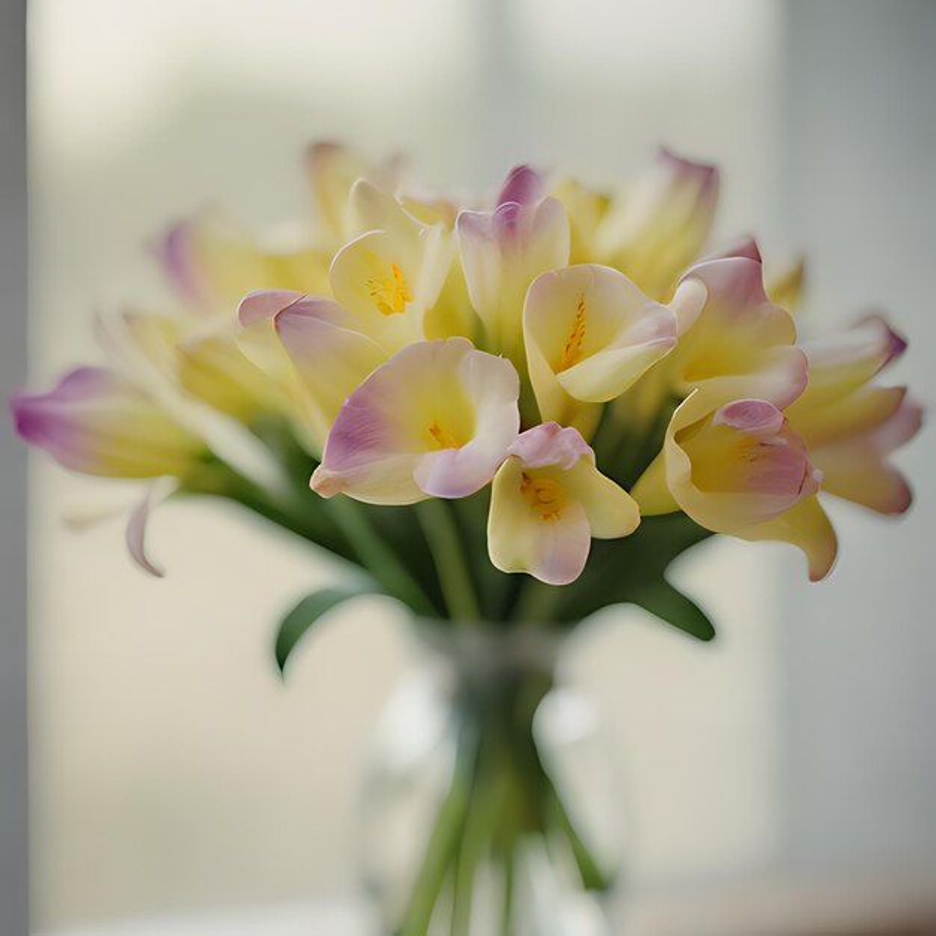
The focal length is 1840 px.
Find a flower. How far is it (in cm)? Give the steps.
Pixel: (423, 426)
Opposite edges: (313, 488), (516, 374)
Apparent size = √((516 - 313)² + (488 - 374)²) = 233 px
Real size ≈ 6.6 cm
Distance = focal length × real size / apparent size = 1840 × 6.6 / 233 = 52.1 cm
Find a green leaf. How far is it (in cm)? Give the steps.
Pixel: (311, 616)
Opposite edges: (275, 646), (365, 586)
Apparent size = √((365 - 275)² + (646 - 586)²) = 108 px
Real size ≈ 3.5 cm
Distance = focal length × real size / apparent size = 1840 × 3.5 / 108 = 59.6 cm
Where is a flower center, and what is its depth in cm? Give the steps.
Pixel: (574, 338)
Opposite edges: (565, 370), (583, 296)
Apparent size = √((583 - 565)² + (370 - 296)²) = 76 px
Real size ≈ 2.2 cm
Distance = focal length × real size / apparent size = 1840 × 2.2 / 76 = 53.3 cm
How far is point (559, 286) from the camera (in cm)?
53.3
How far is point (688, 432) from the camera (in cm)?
55.0
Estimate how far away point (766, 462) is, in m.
0.534
